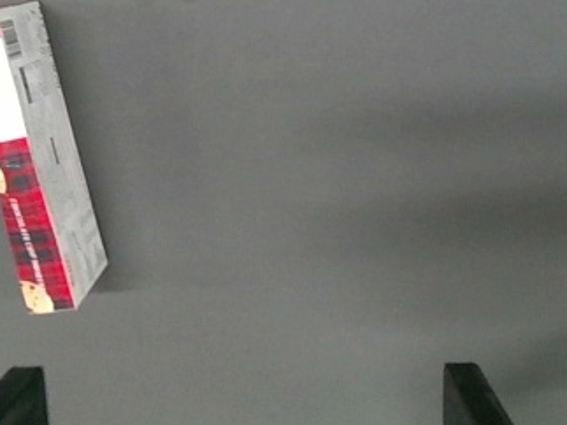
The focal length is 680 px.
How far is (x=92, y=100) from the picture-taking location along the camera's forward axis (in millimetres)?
565

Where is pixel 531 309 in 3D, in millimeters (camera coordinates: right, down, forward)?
(215, 84, 600)

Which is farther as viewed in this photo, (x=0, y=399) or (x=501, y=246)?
(x=501, y=246)

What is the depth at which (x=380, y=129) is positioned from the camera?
0.550m

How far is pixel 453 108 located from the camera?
53.8 cm

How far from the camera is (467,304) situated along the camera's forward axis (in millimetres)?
604

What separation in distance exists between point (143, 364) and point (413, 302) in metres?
0.261

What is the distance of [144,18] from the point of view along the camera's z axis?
0.534 meters

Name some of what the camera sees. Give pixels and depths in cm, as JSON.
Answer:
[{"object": "box", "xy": [27, 157], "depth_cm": 50.1}]

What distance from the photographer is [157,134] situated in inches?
22.48

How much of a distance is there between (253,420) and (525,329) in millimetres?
268

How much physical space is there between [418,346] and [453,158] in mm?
179

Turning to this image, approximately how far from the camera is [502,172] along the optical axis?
55.5 centimetres

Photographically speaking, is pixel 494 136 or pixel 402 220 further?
pixel 402 220

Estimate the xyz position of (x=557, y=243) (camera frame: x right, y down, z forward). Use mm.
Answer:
(230, 25, 574)

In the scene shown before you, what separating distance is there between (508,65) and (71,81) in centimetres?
35.5

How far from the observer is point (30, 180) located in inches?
19.98
